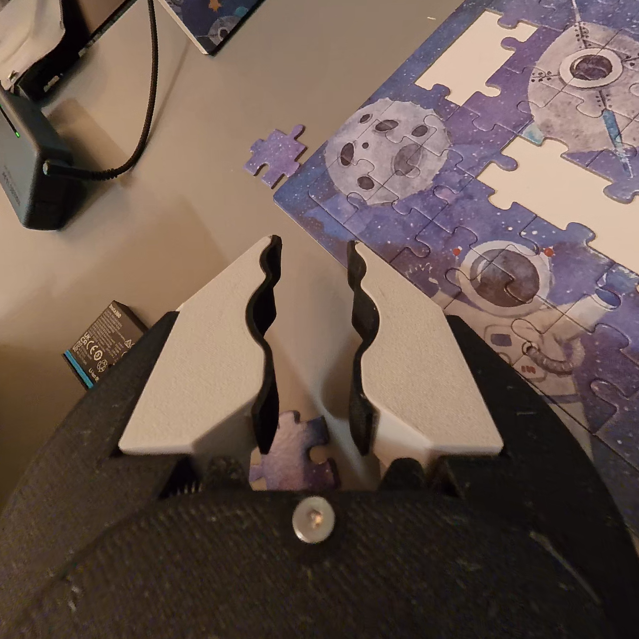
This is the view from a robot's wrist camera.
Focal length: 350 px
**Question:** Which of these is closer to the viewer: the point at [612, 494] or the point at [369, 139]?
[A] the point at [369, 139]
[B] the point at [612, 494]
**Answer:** B

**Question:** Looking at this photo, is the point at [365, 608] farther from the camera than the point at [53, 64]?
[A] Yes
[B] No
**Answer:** B

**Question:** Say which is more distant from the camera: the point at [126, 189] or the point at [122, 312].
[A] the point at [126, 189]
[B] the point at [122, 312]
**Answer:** A

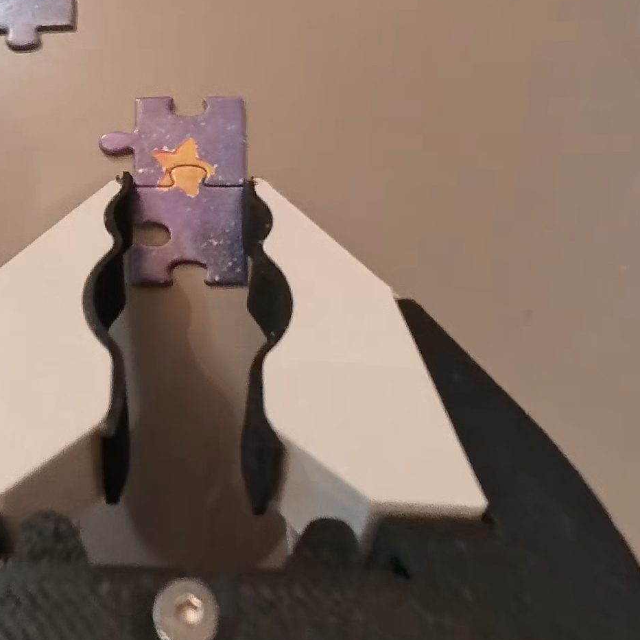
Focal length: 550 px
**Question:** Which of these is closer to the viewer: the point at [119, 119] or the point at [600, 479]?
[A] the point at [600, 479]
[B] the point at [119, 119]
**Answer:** B

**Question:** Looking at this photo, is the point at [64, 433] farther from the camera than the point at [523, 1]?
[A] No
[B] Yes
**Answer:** A

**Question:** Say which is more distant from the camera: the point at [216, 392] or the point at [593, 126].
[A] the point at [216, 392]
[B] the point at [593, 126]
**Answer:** B

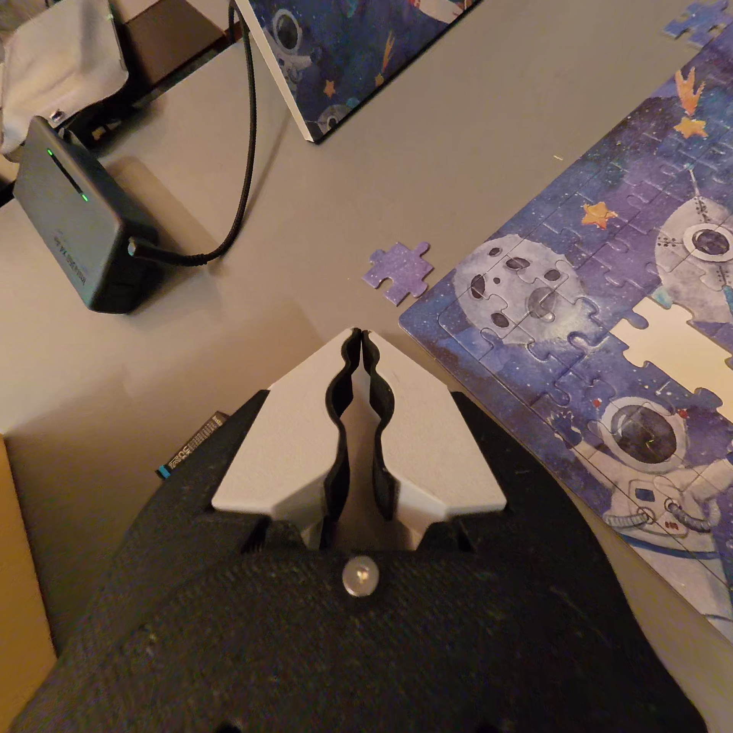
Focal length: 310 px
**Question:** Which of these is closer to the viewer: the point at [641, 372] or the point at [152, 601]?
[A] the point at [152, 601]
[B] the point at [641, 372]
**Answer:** A

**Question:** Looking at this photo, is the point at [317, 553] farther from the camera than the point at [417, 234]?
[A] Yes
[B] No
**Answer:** B

